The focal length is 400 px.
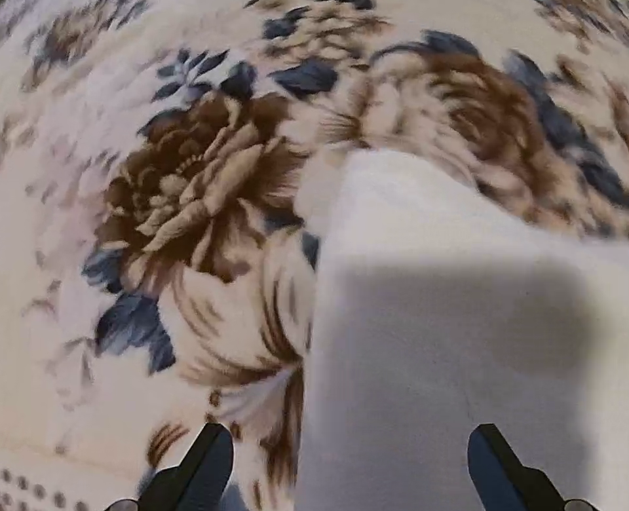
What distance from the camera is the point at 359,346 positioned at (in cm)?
18.2

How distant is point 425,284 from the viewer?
0.187 meters

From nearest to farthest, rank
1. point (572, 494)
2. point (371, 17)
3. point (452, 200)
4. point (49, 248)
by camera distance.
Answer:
point (572, 494) < point (452, 200) < point (49, 248) < point (371, 17)

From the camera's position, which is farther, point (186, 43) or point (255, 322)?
point (186, 43)

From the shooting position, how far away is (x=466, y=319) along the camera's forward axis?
178 millimetres

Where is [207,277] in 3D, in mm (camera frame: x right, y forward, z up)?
(-60, 220, -11)

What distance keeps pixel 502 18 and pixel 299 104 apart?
200mm

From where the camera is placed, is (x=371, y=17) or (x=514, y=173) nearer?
(x=514, y=173)

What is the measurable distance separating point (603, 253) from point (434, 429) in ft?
0.446

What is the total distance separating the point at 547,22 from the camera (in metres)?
0.274

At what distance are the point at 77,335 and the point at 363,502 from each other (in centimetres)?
19.4

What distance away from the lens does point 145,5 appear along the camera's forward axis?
1.190 feet

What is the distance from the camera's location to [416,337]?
0.588 ft

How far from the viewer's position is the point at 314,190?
234 millimetres

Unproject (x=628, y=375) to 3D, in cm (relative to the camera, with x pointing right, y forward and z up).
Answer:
(16.1, 15.4, -5.5)

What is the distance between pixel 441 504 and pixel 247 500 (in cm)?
9.4

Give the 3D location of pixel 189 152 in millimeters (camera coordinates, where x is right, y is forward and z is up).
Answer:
(-85, 260, 72)

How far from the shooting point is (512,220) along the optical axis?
0.648 feet

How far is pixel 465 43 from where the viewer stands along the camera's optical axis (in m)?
0.271

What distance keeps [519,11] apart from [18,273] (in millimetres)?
465

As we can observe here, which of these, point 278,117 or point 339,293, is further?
point 278,117

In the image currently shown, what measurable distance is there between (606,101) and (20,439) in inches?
18.96

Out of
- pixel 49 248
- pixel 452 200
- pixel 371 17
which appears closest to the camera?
pixel 452 200
